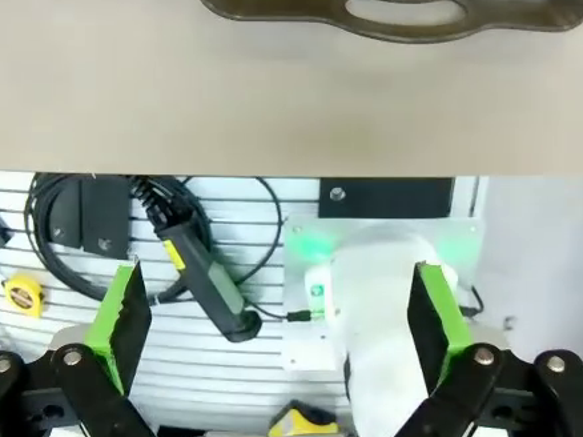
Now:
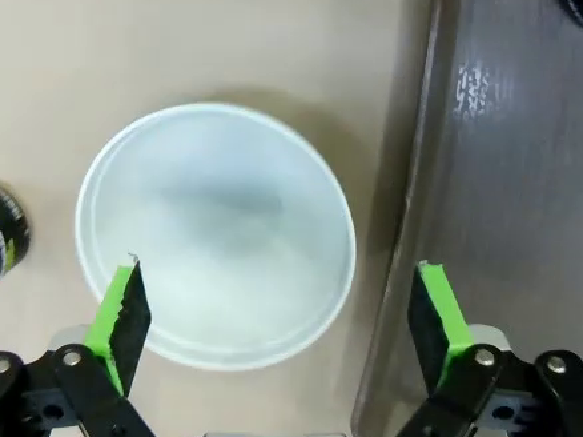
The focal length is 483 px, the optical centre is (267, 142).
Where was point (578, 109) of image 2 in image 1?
out of view
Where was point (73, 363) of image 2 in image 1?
on the gripper
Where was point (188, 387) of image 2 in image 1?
[85, 12]
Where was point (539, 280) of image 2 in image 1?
out of view
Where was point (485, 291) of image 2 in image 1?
out of view
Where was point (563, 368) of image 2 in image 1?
on the gripper
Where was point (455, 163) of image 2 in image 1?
out of view
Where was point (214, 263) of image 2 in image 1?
out of view
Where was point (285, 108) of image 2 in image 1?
out of view
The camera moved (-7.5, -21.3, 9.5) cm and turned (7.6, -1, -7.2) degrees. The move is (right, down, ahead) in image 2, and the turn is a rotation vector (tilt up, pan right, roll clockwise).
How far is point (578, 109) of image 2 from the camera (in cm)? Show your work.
In image 1: out of view, so can't triangulate
Depth ≈ 19.6 cm
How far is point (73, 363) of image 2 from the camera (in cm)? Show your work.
In image 1: it moves with the camera, so can't triangulate
Depth ≈ 9.4 cm
